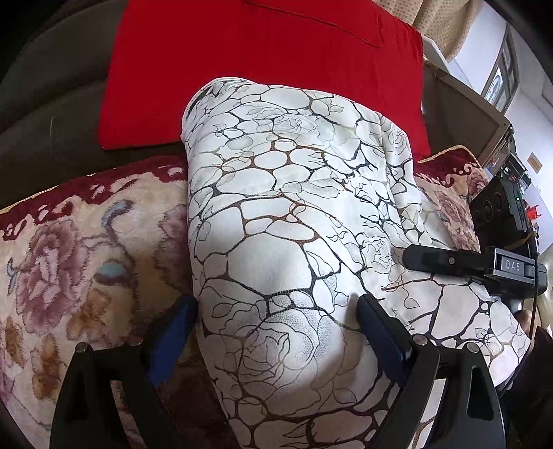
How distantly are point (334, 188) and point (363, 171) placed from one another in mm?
50

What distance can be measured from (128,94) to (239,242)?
321 millimetres

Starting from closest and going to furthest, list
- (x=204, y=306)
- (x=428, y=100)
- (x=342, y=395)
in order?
(x=342, y=395)
(x=204, y=306)
(x=428, y=100)

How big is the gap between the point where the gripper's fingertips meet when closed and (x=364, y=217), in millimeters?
82

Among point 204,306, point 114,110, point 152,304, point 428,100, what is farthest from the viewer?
point 428,100

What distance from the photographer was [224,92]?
0.602ft

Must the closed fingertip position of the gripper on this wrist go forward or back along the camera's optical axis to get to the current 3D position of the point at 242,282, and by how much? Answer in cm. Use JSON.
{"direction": "back", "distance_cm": 2.9}

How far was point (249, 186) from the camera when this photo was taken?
0.127 metres

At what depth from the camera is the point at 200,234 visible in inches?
4.72

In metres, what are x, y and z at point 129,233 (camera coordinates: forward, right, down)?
(0.171, -0.141, -0.004)

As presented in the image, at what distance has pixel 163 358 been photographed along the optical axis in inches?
2.62

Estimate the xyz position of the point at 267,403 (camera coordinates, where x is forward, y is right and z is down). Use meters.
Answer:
(0.075, -0.004, 0.075)

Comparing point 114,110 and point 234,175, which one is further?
point 114,110

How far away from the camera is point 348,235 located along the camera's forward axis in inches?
4.93

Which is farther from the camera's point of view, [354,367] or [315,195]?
[315,195]

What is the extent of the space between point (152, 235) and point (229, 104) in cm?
14.4

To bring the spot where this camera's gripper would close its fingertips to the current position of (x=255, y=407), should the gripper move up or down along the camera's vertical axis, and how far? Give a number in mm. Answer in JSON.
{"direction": "down", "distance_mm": 44}

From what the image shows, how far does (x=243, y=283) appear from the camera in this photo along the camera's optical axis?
10.1 centimetres

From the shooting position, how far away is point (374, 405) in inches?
2.65

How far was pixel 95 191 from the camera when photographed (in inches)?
7.70

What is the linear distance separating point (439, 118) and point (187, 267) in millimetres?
1027

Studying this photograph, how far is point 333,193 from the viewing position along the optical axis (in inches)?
5.31

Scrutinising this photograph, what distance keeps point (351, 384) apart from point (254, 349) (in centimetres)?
5.0

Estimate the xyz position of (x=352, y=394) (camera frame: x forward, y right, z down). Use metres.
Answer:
(0.076, 0.036, 0.074)

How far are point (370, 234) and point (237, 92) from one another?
183 millimetres

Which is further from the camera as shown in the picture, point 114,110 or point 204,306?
point 114,110

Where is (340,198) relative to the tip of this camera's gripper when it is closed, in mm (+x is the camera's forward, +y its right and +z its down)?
(6, 44, -61)
